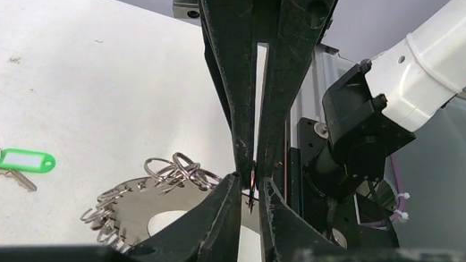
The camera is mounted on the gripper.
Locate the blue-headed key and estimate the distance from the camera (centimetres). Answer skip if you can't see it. skip
Do you see a green-tagged key anywhere? Return a boolean. true
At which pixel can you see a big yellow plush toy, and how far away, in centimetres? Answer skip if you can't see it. skip
